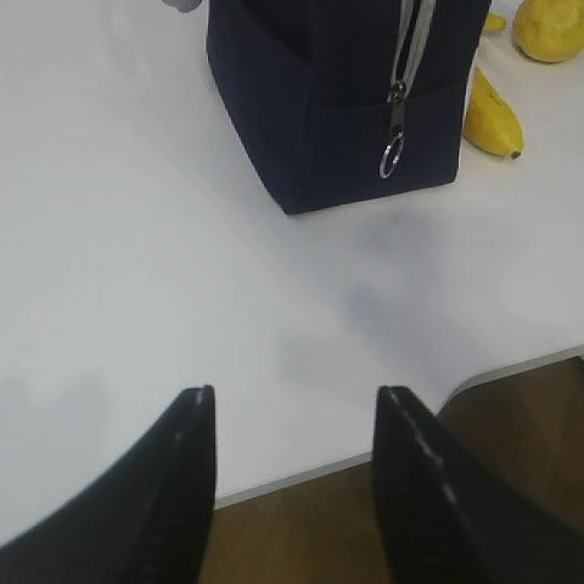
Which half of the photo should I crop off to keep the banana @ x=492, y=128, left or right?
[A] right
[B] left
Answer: B
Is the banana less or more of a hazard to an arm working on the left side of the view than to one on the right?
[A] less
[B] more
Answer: A
